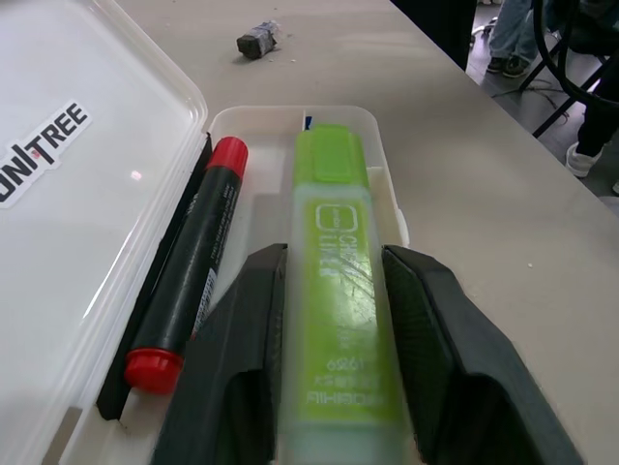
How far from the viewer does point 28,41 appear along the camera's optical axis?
0.124 metres

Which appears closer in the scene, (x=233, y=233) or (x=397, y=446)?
(x=397, y=446)

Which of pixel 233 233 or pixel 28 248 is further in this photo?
pixel 233 233

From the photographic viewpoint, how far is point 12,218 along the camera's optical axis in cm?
9.8

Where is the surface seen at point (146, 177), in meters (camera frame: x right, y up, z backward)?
(-0.062, 0.022, -0.144)

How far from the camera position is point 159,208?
14.0 centimetres

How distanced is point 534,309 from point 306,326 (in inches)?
4.01

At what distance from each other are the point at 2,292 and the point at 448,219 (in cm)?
16.3

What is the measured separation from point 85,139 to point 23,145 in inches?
0.85

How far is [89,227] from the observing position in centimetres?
11.6

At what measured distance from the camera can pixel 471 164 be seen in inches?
8.29

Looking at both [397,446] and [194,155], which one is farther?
[194,155]

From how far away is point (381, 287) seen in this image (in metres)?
0.091

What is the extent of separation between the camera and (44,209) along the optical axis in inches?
4.17

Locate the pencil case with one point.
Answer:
(136,175)

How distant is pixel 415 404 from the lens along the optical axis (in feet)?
0.234

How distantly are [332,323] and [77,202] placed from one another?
0.088m

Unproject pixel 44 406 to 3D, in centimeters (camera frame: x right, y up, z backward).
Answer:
(-5.9, -3.9, -8.4)
